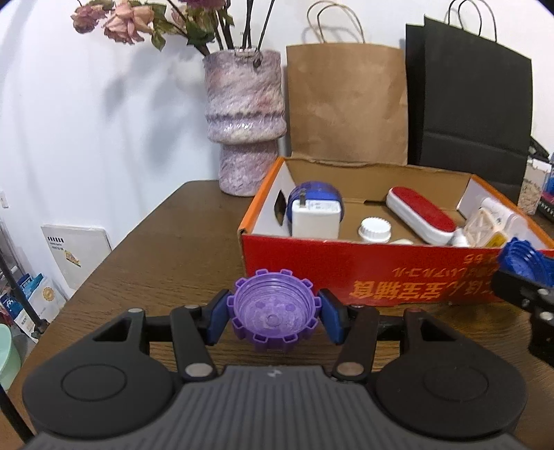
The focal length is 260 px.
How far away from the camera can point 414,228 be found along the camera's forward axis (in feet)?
0.977

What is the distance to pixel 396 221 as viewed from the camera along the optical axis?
0.339m

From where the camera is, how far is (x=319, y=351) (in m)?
0.176

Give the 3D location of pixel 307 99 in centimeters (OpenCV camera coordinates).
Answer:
(5.3, -22.1, 39.2)

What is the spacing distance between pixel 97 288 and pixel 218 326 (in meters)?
0.211

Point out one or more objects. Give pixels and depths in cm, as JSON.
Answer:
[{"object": "red box", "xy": [381, 273], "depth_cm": 18.5}, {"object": "table", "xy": [166, 256], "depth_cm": 28.7}]

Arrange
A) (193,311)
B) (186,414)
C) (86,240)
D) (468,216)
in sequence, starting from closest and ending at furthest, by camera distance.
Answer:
1. (186,414)
2. (193,311)
3. (468,216)
4. (86,240)

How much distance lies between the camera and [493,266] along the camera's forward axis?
0.541 feet

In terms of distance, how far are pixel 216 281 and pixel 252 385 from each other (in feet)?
0.664

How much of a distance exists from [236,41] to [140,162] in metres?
0.353

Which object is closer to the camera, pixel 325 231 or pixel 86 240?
pixel 325 231

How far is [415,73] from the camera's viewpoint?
318 mm

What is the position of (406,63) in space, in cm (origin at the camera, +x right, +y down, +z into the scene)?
(23.1, -29.6, 34.3)

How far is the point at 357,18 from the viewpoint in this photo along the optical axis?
1.080 ft

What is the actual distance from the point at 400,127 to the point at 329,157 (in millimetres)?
133

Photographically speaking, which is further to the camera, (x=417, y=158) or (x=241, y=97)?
(x=417, y=158)

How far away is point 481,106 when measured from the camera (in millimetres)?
286

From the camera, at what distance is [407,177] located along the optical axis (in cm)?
35.9
